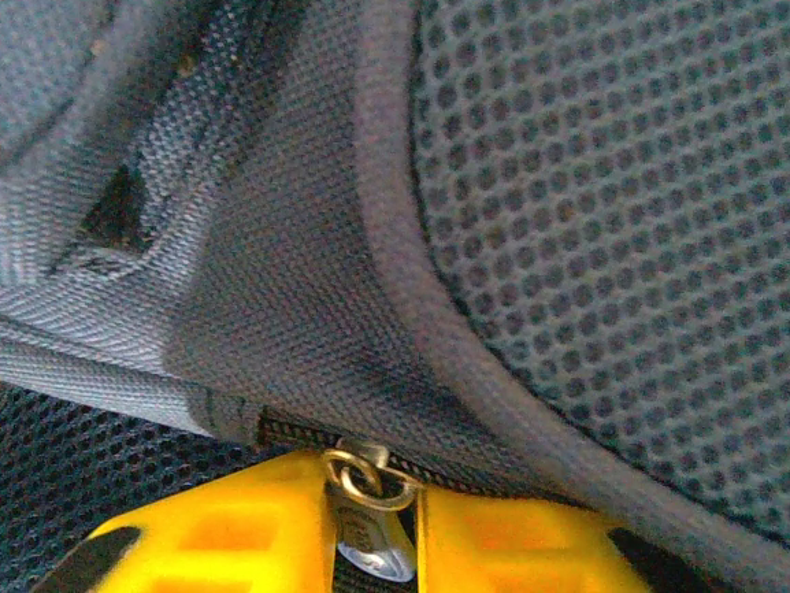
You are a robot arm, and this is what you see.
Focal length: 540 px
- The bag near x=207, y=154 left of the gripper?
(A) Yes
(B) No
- (A)
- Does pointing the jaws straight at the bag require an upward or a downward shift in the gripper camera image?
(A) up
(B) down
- (A)
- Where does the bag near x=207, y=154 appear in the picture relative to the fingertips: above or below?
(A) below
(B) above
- (B)
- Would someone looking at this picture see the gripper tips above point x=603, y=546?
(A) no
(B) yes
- (B)
